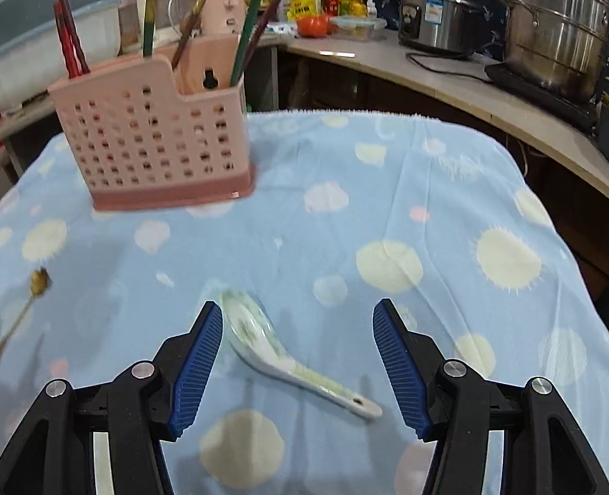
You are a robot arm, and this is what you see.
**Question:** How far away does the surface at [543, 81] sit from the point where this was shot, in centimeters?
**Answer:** 45.2 cm from the camera.

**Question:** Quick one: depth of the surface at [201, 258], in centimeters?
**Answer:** I'd say 24.1 cm.

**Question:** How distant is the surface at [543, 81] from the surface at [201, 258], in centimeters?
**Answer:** I'd say 71.6 cm.

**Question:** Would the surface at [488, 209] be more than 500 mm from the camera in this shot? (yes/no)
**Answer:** no

